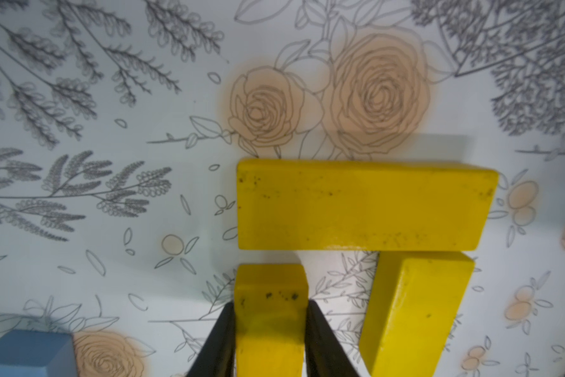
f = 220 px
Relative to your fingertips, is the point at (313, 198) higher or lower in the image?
higher
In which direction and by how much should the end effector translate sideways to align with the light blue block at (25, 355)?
left: 10.5 cm
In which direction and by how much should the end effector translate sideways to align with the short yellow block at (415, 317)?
right: 6.2 cm
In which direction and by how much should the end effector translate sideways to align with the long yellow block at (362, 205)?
right: 3.3 cm
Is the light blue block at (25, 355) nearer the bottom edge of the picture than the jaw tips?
yes
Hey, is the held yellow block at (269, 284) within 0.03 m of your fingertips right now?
yes
